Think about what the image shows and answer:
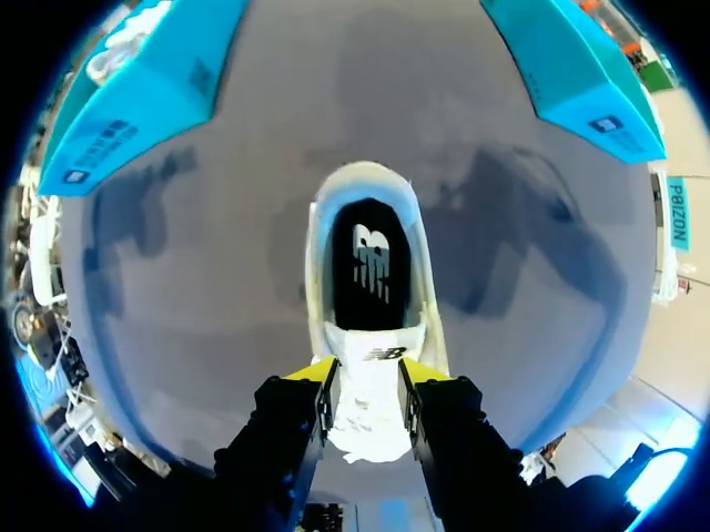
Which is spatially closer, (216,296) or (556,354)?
(216,296)

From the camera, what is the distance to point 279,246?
0.679ft

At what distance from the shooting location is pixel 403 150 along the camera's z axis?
20.1 centimetres

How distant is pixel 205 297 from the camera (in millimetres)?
207

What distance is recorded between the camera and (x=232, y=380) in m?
0.225

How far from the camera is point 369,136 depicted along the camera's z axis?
197 mm

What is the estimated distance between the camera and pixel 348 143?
19.6 centimetres

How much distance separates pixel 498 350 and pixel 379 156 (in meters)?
0.259

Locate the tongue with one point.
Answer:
(372, 388)

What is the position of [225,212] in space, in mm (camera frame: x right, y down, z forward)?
(-144, -60, 196)

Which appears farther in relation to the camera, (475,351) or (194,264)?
(475,351)

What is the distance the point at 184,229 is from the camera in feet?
0.634

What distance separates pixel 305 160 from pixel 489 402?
374mm

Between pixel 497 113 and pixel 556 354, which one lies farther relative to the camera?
pixel 556 354

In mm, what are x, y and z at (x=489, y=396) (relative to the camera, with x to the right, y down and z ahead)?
(165, 170, 258)

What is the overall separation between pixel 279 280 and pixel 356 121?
0.173 m

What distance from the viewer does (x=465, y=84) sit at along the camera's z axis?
19.1 cm
